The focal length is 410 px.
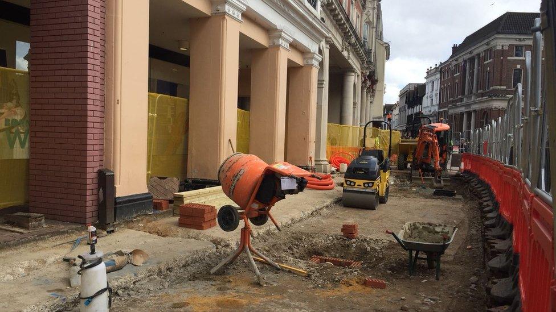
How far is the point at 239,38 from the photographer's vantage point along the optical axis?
11070mm

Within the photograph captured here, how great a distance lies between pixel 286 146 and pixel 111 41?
998 cm

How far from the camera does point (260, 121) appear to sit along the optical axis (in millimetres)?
12445

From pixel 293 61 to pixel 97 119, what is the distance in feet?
30.8

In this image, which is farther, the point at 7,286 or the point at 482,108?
the point at 482,108

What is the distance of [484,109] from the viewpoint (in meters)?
54.6

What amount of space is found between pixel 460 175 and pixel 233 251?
54.7ft

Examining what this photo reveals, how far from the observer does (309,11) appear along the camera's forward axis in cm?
1385

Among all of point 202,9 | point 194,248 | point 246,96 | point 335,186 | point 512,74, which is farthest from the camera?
point 512,74

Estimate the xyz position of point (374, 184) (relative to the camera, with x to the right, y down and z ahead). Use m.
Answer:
(2.49, 0.75, 10.62)

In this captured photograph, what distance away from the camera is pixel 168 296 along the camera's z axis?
441cm

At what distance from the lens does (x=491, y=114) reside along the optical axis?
52188 mm

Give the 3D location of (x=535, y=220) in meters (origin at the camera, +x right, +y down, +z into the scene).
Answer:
(1.75, 0.44, 2.80)

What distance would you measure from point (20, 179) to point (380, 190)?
8.75 meters

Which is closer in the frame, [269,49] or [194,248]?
[194,248]

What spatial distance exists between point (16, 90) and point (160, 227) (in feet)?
9.63

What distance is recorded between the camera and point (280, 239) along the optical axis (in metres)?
7.02

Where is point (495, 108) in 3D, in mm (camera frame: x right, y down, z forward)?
(27507, -6057, 52094)

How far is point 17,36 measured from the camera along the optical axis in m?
8.62

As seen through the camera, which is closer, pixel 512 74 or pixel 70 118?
pixel 70 118

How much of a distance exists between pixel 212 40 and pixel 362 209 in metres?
5.75

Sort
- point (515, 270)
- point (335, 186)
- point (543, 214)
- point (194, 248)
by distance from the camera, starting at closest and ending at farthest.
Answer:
1. point (543, 214)
2. point (515, 270)
3. point (194, 248)
4. point (335, 186)

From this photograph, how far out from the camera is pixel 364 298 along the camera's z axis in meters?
4.67
